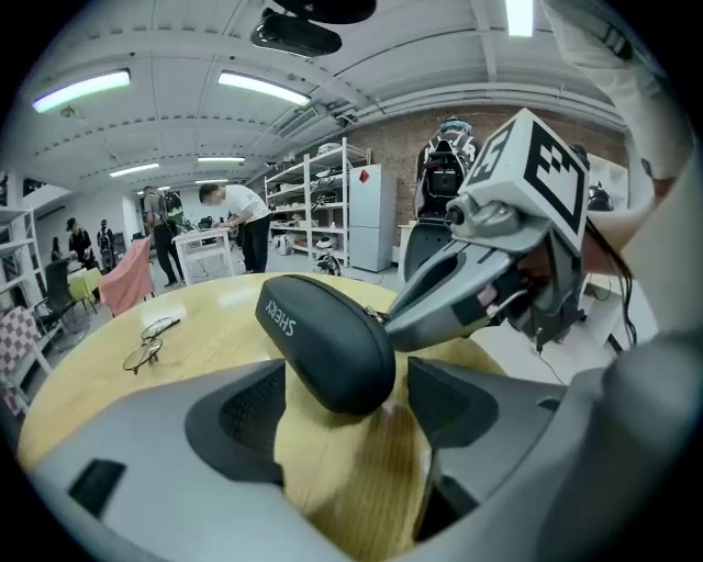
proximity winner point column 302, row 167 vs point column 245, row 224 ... Point column 245, row 224
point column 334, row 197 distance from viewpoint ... 269cm
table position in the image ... column 220, row 303
